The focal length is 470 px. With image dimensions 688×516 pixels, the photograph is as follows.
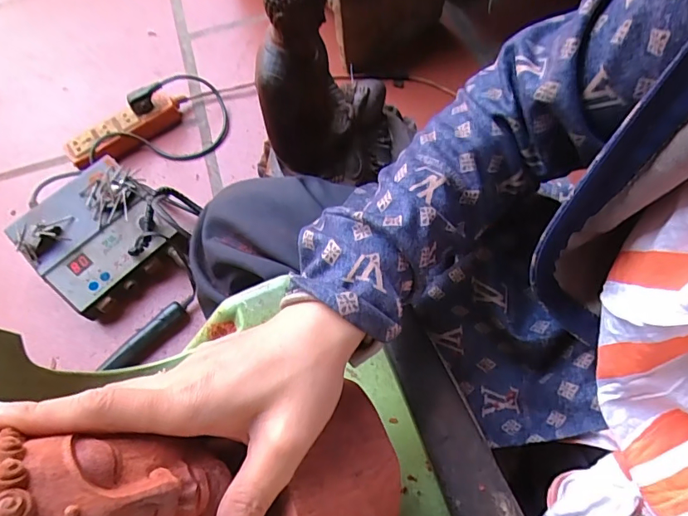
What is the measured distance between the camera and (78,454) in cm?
18.3

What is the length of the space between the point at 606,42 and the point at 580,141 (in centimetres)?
5.1

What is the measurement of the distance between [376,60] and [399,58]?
0.042 metres

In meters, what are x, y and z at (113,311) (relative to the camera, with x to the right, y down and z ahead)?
(-0.319, 0.074, 0.647)

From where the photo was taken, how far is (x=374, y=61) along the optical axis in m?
0.816

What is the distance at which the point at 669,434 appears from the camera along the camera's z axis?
9.99 inches

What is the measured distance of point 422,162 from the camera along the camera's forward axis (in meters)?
0.291

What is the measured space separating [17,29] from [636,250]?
1.091m

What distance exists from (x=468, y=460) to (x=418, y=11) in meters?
0.784

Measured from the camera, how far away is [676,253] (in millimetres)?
218

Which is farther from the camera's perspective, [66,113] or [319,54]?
[66,113]

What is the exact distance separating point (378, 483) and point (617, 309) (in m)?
0.152

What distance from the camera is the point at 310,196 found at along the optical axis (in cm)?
44.1

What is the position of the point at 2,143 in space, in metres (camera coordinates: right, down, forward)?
(-0.578, -0.195, 0.791)

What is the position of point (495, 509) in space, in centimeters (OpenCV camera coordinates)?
(9.0, 14.9, 27.6)

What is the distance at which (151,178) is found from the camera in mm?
755

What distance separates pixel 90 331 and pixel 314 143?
1.355 ft

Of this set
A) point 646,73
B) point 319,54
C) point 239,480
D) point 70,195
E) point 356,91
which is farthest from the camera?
point 70,195

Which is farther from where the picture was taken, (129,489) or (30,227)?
(30,227)

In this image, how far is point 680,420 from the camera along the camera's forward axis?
0.252m

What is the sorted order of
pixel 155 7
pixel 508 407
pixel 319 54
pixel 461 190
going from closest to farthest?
pixel 461 190 < pixel 508 407 < pixel 319 54 < pixel 155 7

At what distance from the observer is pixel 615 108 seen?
250mm

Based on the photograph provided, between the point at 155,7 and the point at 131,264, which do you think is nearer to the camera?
the point at 131,264
